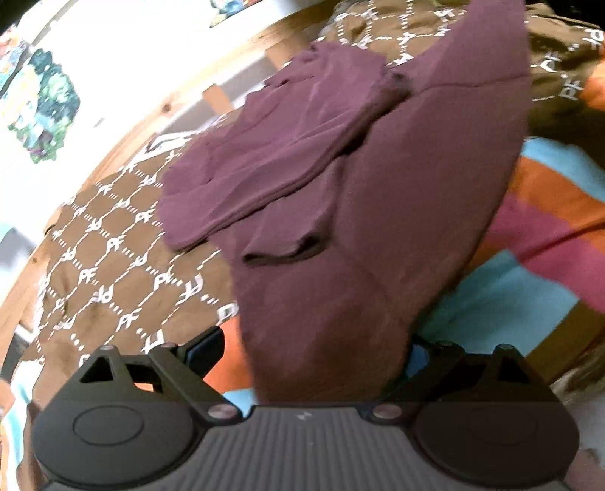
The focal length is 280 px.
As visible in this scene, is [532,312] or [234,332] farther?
[234,332]

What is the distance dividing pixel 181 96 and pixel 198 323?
1.818ft

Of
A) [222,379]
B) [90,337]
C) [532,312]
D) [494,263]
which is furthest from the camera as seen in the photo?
[90,337]

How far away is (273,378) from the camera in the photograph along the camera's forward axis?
0.14m

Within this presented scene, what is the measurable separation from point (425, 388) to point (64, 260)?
511 millimetres

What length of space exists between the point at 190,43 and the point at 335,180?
0.62 metres

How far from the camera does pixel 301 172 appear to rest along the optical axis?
0.26m

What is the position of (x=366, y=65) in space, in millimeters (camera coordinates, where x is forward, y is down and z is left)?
(339, -297, -92)

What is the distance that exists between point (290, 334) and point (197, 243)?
21.2 cm

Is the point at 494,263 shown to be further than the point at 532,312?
Yes

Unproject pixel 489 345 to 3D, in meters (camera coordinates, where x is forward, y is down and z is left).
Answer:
(0.104, 0.038, -0.084)

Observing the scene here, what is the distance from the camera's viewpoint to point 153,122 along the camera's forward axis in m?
0.53

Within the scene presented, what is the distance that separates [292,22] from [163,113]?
382 mm

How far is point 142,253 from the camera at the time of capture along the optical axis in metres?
0.36

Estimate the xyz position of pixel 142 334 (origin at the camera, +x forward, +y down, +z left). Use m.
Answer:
(0.257, 0.077, 0.175)

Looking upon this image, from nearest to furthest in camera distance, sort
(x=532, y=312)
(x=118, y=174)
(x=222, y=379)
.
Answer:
(x=532, y=312) → (x=222, y=379) → (x=118, y=174)

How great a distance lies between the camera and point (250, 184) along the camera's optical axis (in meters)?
0.30

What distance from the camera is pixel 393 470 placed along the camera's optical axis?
0.04 meters

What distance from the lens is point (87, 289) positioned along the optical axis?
1.009 ft

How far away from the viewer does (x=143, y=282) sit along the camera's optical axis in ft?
1.05

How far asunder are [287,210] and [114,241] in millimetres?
308

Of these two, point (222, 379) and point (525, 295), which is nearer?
point (525, 295)

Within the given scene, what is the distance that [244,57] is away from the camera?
1.697 feet
